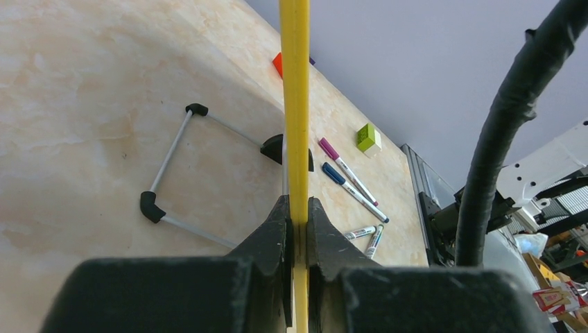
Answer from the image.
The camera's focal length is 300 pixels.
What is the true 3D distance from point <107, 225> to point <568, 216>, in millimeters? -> 5056 millimeters
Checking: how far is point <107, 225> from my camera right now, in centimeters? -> 20.4 centimeters
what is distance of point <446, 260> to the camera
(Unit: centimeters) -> 54.0 centimeters
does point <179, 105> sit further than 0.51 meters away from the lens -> no
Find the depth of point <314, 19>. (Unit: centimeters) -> 71.5 centimeters
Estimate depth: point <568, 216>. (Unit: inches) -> 147.8 inches
